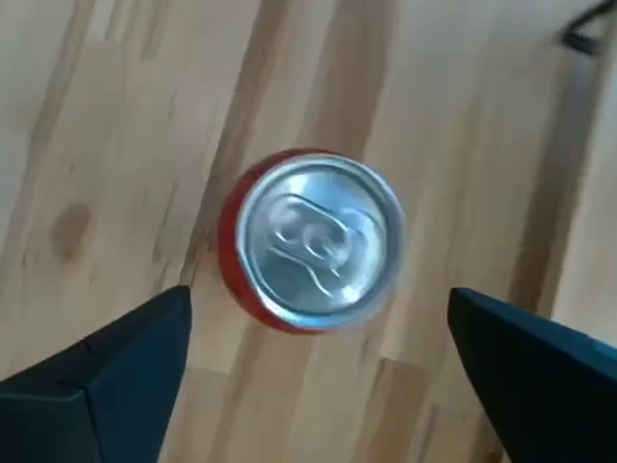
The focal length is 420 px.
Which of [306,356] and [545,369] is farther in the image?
[306,356]

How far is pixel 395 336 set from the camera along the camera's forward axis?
270 millimetres

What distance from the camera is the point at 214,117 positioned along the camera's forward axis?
246 millimetres

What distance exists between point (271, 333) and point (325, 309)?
0.131 meters

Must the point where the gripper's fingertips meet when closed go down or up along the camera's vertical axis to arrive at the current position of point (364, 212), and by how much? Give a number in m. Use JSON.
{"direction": "up", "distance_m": 0.025}

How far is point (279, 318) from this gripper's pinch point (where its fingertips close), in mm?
25

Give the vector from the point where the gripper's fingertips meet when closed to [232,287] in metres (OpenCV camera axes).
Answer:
(-0.031, -0.001, 0.025)

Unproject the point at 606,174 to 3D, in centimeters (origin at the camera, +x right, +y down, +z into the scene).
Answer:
(17.6, -3.4, 25.3)

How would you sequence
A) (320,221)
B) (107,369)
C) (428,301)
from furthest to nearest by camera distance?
(428,301) > (320,221) > (107,369)

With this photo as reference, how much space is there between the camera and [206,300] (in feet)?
0.799

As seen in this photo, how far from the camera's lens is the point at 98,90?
9.12 inches

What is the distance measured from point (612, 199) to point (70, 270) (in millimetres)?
317

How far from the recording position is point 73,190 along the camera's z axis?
0.228 m

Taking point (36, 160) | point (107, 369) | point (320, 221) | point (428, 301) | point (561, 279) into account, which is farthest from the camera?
point (428, 301)

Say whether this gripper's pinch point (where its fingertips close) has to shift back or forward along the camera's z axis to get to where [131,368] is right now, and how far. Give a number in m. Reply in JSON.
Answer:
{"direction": "back", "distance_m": 0.040}

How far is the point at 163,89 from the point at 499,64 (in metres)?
0.222

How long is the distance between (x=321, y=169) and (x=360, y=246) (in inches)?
1.08

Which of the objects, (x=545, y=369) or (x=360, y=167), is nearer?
(x=545, y=369)

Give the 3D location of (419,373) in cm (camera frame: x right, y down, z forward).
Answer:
(7.2, 9.2, 27.4)

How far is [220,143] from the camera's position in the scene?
24.7cm

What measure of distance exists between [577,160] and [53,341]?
0.321m

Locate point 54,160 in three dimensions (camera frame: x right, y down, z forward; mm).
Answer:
(-142, -40, 226)

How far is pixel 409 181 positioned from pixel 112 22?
0.664 feet

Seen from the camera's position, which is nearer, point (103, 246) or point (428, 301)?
point (103, 246)

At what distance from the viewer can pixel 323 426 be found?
0.849ft

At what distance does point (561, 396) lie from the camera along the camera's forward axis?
0.071 metres

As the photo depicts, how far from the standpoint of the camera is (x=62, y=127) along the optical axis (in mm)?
227
